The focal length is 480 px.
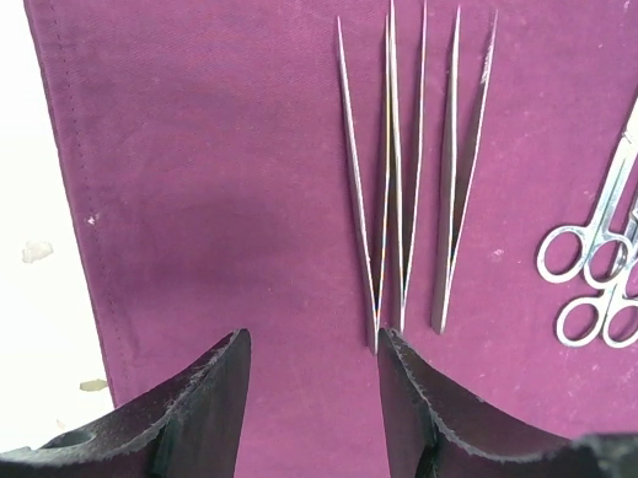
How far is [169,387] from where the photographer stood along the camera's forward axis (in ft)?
0.32

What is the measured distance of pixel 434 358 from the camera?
9.02 inches

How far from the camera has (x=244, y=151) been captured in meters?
0.17

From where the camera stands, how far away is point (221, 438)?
0.346 feet

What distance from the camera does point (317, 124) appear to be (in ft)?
0.58

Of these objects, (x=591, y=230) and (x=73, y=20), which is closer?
(x=73, y=20)

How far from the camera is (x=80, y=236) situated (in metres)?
0.17

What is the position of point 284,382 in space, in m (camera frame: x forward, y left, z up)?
(0.211, 0.015, -0.064)

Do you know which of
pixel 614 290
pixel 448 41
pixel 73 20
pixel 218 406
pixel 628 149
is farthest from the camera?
pixel 614 290

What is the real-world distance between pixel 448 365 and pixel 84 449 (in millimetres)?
196

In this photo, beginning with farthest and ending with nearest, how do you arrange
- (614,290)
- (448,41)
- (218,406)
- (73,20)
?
(614,290) > (448,41) > (73,20) > (218,406)

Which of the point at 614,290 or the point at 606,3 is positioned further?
the point at 614,290

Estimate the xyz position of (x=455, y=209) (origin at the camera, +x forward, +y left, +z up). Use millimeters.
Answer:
(205, -59, 13)

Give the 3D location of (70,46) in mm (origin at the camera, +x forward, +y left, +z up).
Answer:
(150, 76, 59)

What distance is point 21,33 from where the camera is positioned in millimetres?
147

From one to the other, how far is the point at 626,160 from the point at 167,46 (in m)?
0.20

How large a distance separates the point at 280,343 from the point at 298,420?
43mm

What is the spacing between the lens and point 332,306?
20.5cm

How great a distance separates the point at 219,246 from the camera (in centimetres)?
18.3

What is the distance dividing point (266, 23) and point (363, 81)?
39mm

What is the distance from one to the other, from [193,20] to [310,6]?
3.9 centimetres
